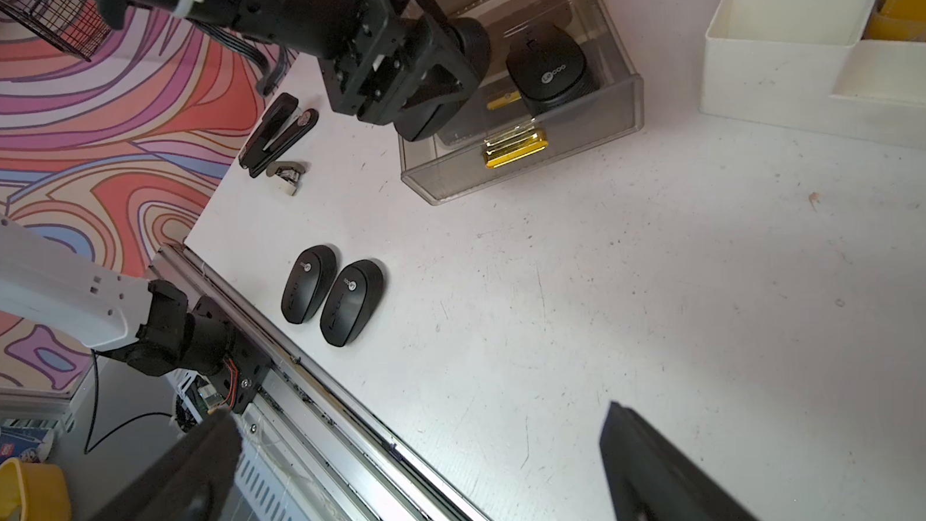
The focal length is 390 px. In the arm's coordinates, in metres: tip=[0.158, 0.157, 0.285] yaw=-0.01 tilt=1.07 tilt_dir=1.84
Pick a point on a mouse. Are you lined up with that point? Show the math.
Mouse: pixel (359, 283)
Spot straight below the gripper: (586, 452)
Offset right in the picture ≈ -0.212 m
Offset up in the picture ≈ 0.154 m
Picture right, in the arm's axes = (cos(yaw), sin(yaw)) = (cos(-0.01), sin(-0.01)) = (1.000, -0.010)
Picture up, in the arm's axes = (-sin(yaw), cos(yaw)) = (0.010, 1.000)
Move = offset right × picture right + offset up × picture up = -0.212 × (1.000, -0.010) + 0.154 × (0.010, 1.000) = (-0.210, 0.156) m
Target = tip + move = (0.158, 0.157) + (-0.210, 0.156) = (-0.052, 0.313) m
Distance to move = √((-0.210)² + 0.156²) = 0.262 m
Lined up (within 0.02 m)? 0.262 ≥ 0.02, so no
